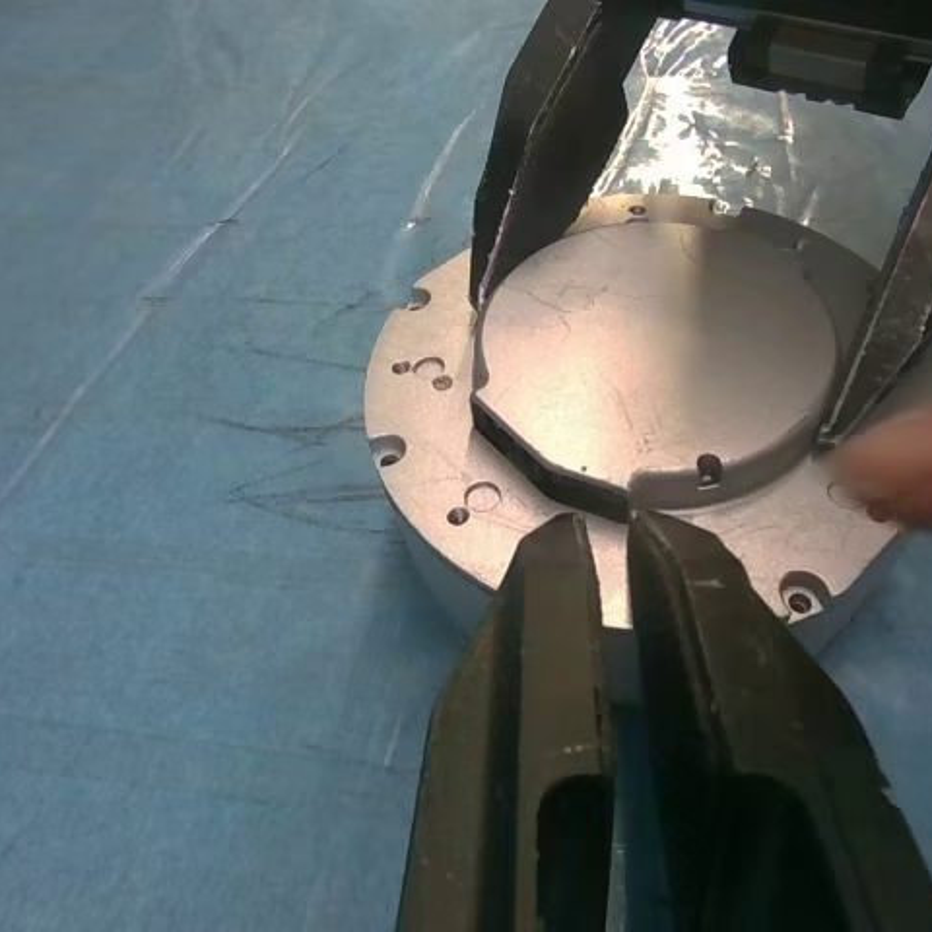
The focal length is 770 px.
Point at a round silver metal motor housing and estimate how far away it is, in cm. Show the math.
Pixel: (651, 364)
Endpoints: (394, 507), (828, 392)
Span in pixels = √((828 − 394)² + (507 − 392)²) = 449 px
Real span ≈ 6.6 cm
Depth = focal length × real span ÷ span in pixels = 770 × 6.6 ÷ 449 = 11.3 cm
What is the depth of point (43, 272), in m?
0.218
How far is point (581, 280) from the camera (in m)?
0.130
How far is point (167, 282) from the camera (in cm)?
21.1
